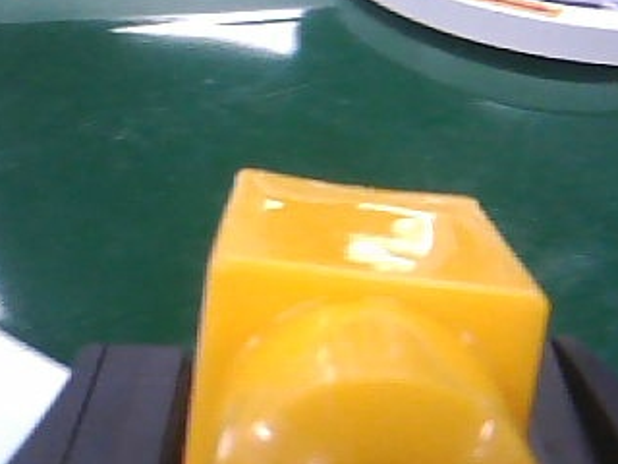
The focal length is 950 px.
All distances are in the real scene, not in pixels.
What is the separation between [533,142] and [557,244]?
122 millimetres

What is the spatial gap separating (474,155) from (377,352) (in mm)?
597

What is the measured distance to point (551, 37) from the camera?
0.77 m

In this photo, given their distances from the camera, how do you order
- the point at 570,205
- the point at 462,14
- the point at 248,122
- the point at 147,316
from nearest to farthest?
the point at 147,316
the point at 570,205
the point at 248,122
the point at 462,14

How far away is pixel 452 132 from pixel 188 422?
0.62m

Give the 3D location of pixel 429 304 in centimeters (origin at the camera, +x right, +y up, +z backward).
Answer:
(1.3, -0.8, -10.5)

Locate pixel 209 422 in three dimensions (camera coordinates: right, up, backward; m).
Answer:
(-0.010, -0.019, -0.097)

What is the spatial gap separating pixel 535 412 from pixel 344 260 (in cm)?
2.9

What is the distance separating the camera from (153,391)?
0.11 m

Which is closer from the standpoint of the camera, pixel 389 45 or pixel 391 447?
pixel 391 447

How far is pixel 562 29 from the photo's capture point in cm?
76.8

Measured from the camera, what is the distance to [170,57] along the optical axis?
0.79 m

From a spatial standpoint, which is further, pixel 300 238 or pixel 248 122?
pixel 248 122

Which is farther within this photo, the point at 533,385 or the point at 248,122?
the point at 248,122

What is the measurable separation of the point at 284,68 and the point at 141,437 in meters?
0.69

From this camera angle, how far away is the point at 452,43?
81.7 centimetres

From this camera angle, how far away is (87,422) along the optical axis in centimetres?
10.4

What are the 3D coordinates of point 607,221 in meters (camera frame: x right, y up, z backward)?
(0.191, 0.007, -0.613)

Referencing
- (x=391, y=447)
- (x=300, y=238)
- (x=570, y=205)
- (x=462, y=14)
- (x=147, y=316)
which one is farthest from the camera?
(x=462, y=14)

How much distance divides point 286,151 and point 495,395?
588mm

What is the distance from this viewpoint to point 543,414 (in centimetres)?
11.3

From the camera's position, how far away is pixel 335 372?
90 millimetres

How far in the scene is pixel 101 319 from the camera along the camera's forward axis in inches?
20.94
